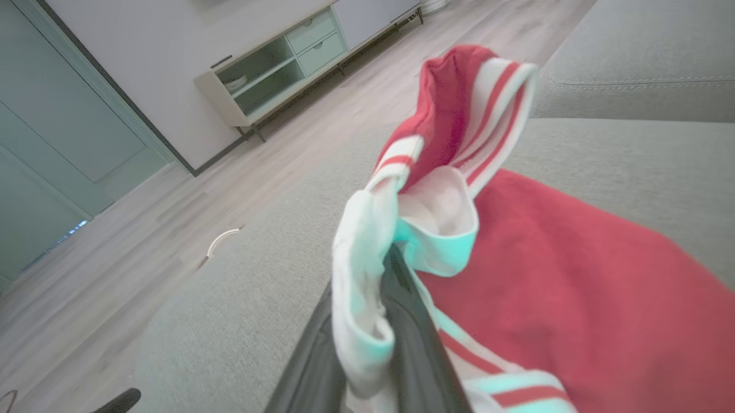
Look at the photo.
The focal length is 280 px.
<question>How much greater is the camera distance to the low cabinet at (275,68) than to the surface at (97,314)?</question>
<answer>Roughly 28.3 inches.</answer>
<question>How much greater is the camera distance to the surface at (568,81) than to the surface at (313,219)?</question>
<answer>Roughly 2.8 inches.</answer>
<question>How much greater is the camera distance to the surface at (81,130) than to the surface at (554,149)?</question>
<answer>Roughly 72.9 inches.</answer>
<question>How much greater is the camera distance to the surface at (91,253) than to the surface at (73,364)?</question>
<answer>Roughly 32.9 inches.</answer>
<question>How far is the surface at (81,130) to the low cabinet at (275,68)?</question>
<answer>Roughly 63.8 inches.</answer>
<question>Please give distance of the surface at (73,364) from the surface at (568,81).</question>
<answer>Roughly 67.2 inches.</answer>
